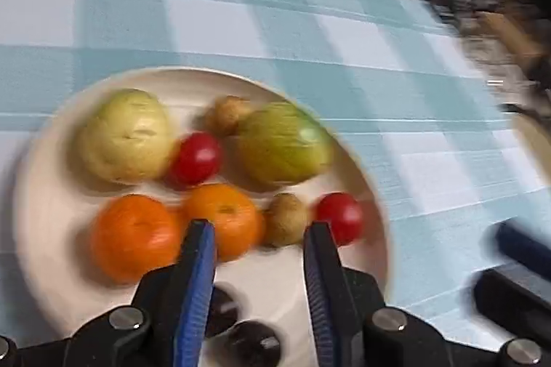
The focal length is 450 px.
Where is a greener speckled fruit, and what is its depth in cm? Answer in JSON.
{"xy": [283, 149], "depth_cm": 26.7}
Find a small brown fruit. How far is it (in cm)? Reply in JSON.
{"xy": [287, 218], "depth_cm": 25.3}
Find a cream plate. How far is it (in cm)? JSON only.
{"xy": [57, 205], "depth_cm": 22.8}
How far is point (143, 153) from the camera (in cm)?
23.0
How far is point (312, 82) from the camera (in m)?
0.399
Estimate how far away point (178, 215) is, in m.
0.231
